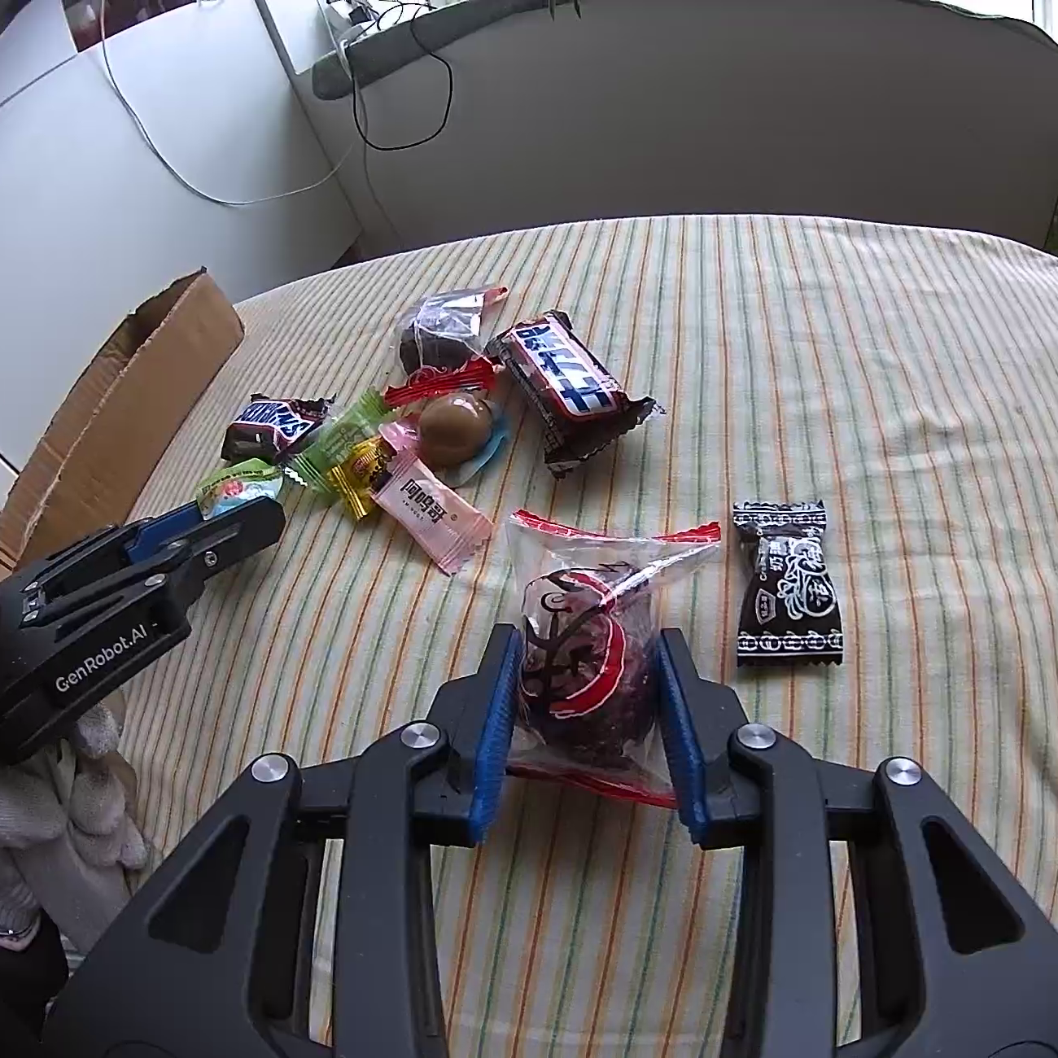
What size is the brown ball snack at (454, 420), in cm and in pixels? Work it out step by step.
True size ≈ 2.6 cm
Endpoints: (450, 394), (461, 465)
Size in the image = √((461 − 450)² + (465 − 394)²) = 72 px
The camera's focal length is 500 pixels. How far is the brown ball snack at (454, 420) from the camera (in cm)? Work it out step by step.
Distance = focal length × true size / size in the image = 500 × 2.6 / 72 = 18.1 cm
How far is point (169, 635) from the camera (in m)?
0.097
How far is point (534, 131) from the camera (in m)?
0.508
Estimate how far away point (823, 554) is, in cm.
13.6
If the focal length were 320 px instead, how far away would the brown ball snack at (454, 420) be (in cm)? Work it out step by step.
Distance = focal length × true size / size in the image = 320 × 2.6 / 72 = 11.6 cm
